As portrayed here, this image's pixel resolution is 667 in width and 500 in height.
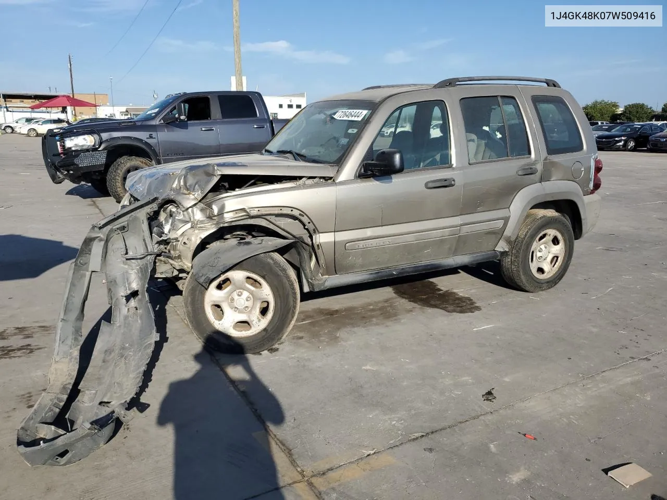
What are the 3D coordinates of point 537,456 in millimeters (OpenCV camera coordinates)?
(1104, 1118, 2881)

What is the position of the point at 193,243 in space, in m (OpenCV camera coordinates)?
(-1.01, -0.05, 3.83)

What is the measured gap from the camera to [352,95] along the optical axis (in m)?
4.97

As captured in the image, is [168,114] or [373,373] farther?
[168,114]

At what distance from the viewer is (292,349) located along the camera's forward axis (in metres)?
4.12

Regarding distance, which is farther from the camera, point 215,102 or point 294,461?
point 215,102

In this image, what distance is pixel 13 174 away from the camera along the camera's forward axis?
1460cm

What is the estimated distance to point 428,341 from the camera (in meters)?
4.27

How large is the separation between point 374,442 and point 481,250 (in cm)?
256

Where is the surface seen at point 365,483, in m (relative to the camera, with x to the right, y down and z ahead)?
(0.16, 1.17, 2.66)

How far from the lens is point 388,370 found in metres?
3.79

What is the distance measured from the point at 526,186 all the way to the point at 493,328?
56.0 inches

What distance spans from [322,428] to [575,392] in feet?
5.61

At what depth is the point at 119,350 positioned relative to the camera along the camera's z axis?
3.31 metres

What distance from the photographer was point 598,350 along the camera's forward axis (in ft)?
13.5

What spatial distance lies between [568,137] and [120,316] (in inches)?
176

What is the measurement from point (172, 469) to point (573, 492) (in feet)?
6.61

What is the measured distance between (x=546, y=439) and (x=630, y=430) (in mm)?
534

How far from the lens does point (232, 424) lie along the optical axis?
3137mm

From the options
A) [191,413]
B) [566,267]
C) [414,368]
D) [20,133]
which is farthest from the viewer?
[20,133]

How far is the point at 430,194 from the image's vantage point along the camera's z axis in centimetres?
451

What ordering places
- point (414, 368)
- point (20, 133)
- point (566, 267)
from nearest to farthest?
point (414, 368), point (566, 267), point (20, 133)

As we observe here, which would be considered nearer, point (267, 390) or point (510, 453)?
point (510, 453)
